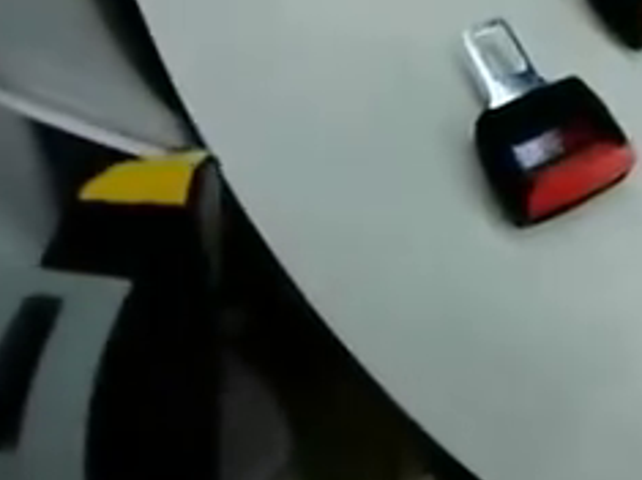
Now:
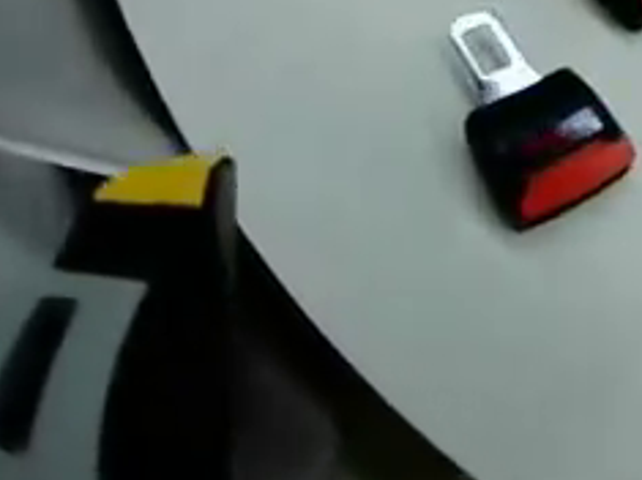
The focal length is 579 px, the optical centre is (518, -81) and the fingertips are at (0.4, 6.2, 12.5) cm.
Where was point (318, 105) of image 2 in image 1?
[329, 96]
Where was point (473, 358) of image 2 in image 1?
[474, 350]
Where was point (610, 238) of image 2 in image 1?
[611, 242]
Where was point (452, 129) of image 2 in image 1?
[461, 129]
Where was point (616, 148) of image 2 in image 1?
[619, 155]
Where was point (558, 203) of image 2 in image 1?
[562, 204]
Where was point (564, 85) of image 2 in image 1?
[572, 92]
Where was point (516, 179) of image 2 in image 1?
[522, 180]
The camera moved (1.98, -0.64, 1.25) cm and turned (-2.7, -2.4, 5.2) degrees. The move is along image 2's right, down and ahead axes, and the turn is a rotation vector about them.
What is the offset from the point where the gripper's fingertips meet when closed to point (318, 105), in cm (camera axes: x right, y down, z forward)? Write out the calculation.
Match in image 1: (329, 96)
Lens distortion: too large to triangulate
Depth ≈ 22.0 cm
Right of the camera ≈ -8.2 cm
Down from the camera ≈ 7.7 cm
From the fingertips = (right, down, depth) − fingertips = (-8.2, 7.7, 22.0) − (0.4, 6.2, 12.5) = (-8.6, 1.5, 9.5) cm
Between the fingers? no
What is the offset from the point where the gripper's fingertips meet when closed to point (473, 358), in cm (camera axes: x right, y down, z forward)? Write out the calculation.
Match in image 1: (474, 350)
Lens distortion: too large to triangulate
Depth ≈ 15.5 cm
Right of the camera ≈ -1.5 cm
Down from the camera ≈ 15.0 cm
From the fingertips = (right, down, depth) − fingertips = (-1.5, 15.0, 15.5) − (0.4, 6.2, 12.5) = (-1.9, 8.8, 3.0) cm
Between the fingers? no
